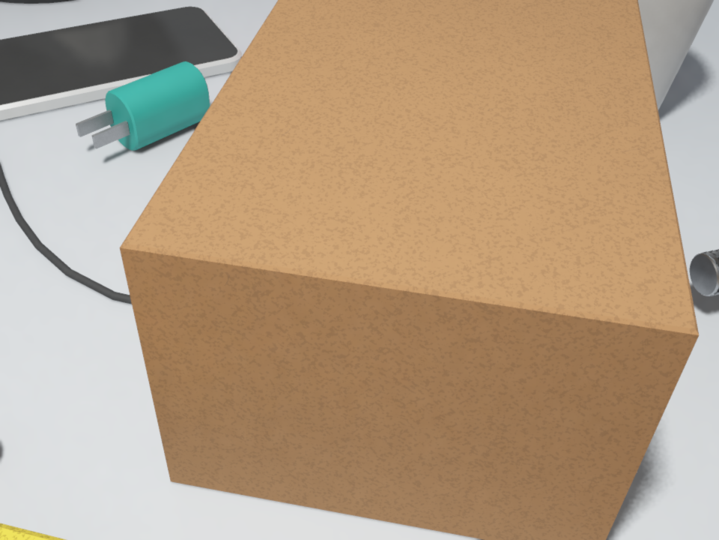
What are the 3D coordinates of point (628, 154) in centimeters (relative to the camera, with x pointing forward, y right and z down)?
(20.8, 7.0, -3.0)

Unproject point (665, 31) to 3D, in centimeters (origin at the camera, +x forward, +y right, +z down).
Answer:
(33.9, 13.0, -10.1)

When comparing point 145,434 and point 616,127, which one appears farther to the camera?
point 145,434

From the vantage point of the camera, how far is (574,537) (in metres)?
0.215

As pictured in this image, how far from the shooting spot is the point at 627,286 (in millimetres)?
169

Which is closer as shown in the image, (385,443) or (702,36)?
(385,443)

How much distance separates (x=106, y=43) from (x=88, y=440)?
0.826ft

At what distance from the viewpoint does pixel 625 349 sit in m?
0.167

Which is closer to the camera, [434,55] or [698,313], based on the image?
[434,55]

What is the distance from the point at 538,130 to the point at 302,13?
0.314 feet

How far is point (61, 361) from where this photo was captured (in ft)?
0.879

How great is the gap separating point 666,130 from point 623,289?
252 mm

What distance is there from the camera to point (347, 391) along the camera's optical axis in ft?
0.631

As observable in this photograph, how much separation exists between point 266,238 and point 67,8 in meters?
0.361

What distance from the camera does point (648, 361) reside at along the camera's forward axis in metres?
0.168

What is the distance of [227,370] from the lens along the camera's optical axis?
19.6 cm

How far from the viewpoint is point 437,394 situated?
187 millimetres
